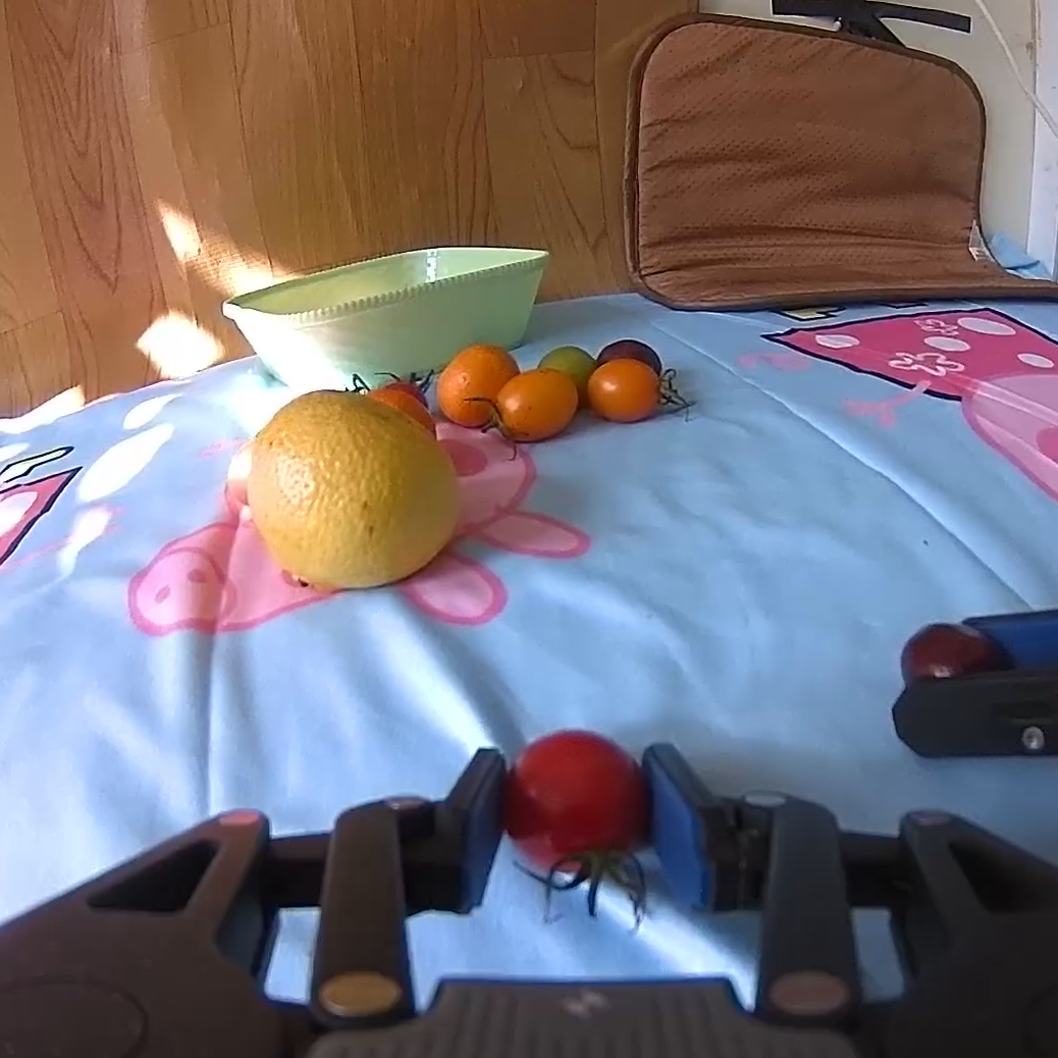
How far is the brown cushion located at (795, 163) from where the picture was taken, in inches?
About 21.9in.
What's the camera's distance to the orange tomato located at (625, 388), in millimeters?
That's 312mm.
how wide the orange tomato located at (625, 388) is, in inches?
My estimate is 1.2in.
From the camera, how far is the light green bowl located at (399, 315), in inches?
I'd estimate 14.4in.
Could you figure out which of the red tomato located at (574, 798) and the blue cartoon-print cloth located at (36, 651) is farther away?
The more distant is the blue cartoon-print cloth.
